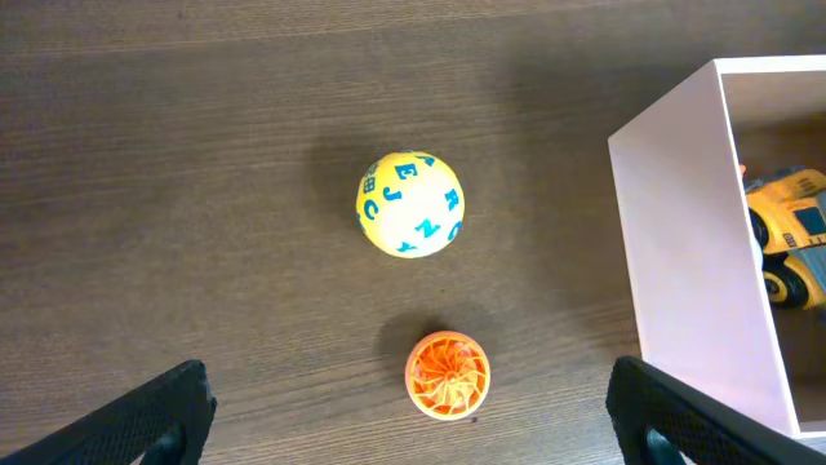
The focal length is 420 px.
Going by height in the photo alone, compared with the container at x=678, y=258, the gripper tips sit lower.
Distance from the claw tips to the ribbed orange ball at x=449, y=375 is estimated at 16.4 cm.
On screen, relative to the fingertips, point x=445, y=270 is higher.
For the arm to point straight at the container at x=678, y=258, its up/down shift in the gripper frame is 5.1 cm down.
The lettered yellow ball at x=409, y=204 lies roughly 14.5 cm from the fingertips.
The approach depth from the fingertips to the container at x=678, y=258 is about 14.6 cm.
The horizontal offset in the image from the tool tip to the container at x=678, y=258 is 15.8 cm right.
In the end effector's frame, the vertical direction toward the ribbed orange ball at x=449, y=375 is down.
